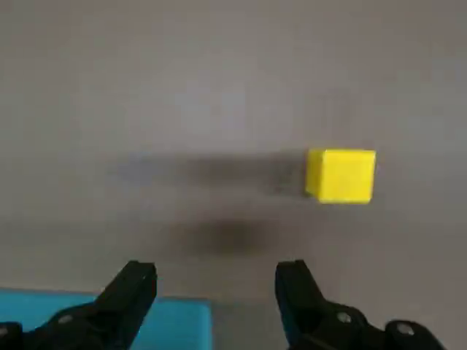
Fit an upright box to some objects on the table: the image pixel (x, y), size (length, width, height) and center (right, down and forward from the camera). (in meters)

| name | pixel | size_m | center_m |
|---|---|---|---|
| yellow cube | [333, 176] | [0.054, 0.050, 0.048] | [0.105, -0.001, 0.287] |

